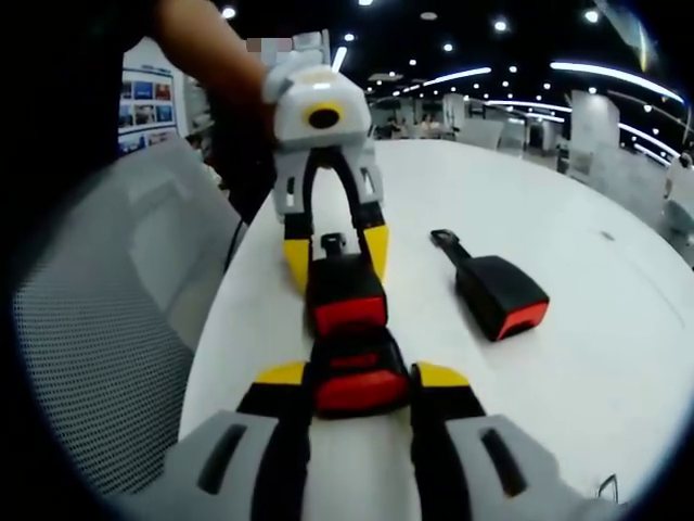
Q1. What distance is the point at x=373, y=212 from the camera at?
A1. 18.7 cm

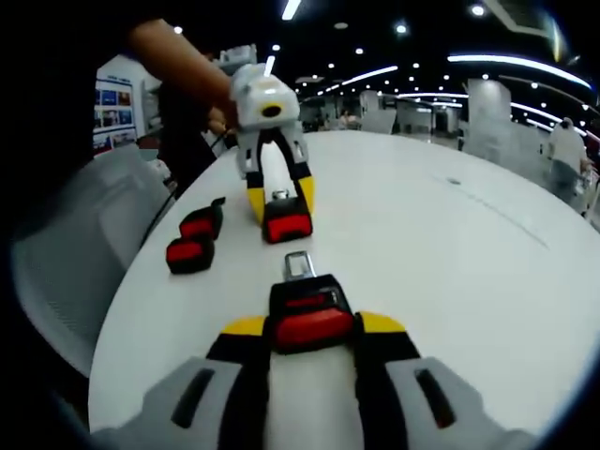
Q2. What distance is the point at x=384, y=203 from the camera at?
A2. 27.9 cm

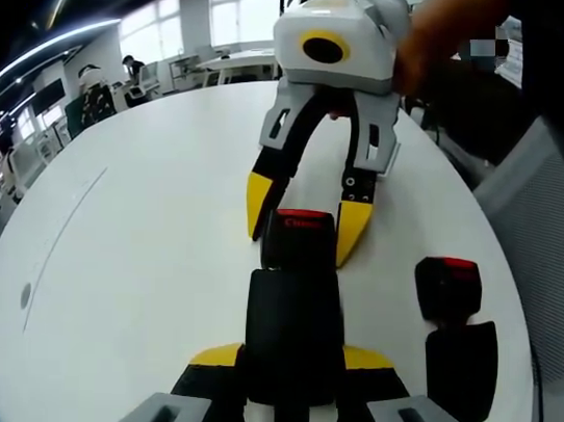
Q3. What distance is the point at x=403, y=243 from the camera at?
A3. 16.7 cm

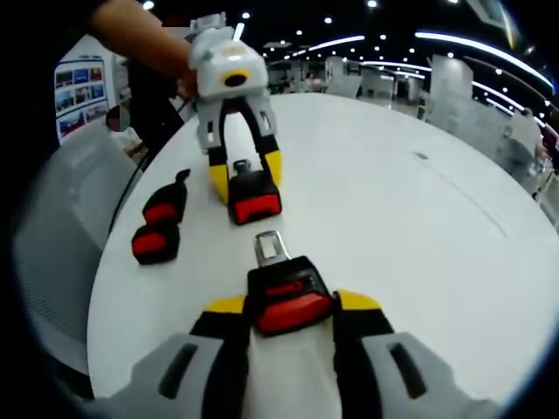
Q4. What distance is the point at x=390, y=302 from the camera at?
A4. 11.7 cm

